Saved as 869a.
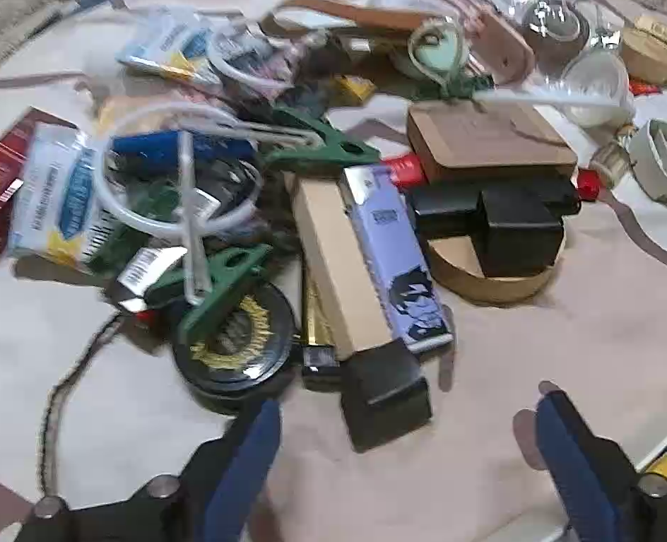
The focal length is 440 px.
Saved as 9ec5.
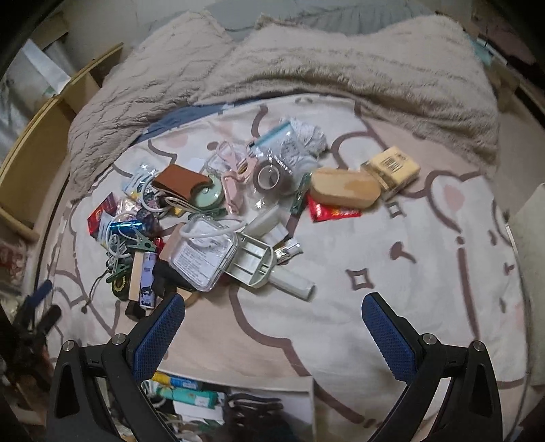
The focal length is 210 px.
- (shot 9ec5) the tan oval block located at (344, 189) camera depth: 9 inches.
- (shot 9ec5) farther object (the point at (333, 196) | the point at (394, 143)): The point at (394, 143).
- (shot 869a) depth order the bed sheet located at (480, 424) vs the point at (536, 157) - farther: The point at (536, 157).
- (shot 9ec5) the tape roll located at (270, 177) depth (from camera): 10 inches.
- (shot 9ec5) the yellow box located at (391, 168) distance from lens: 10 inches.
